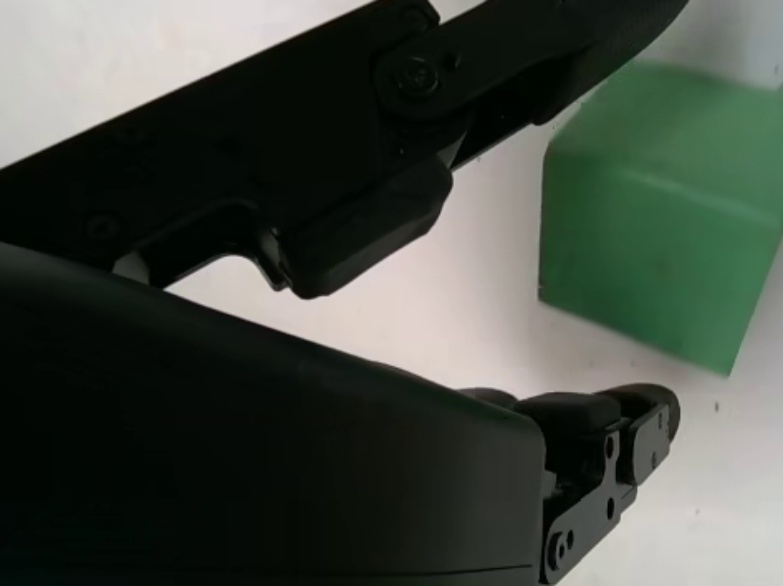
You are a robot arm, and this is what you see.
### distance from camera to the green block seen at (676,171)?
128 millimeters

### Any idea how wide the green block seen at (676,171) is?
48 millimeters

